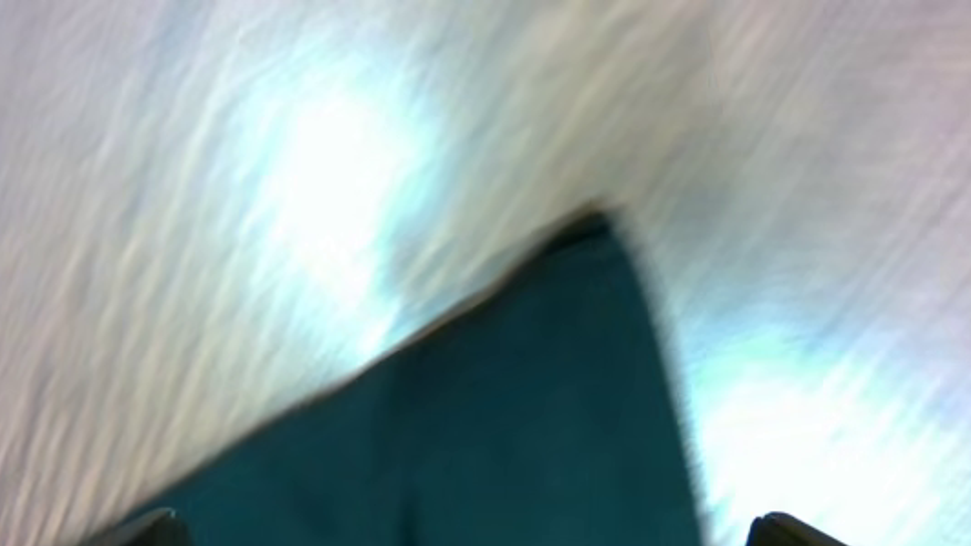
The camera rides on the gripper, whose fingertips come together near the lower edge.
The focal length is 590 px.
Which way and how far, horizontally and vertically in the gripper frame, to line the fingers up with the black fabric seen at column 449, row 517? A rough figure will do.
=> left: 0.01 meters, then down: 0.12 meters
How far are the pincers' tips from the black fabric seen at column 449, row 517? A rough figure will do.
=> 0.18 meters
